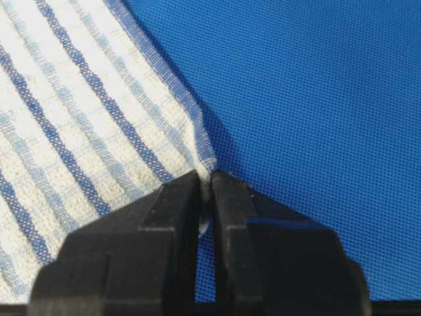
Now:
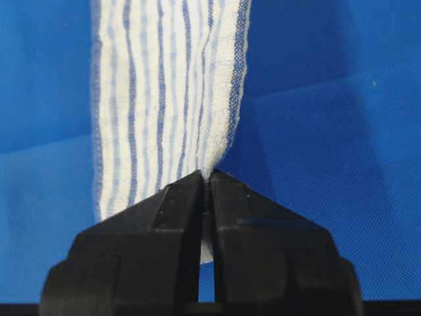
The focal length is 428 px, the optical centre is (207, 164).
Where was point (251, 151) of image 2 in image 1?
out of view
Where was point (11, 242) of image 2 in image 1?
out of view
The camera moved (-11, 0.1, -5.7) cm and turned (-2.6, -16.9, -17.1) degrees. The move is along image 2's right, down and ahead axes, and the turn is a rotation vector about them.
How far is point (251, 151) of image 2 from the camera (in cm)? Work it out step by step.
Match in image 1: out of view, so can't triangulate
Depth by eye ≈ 25.8 cm
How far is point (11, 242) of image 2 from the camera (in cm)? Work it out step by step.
Match in image 1: out of view, so can't triangulate
Depth by eye ≈ 26.9 cm
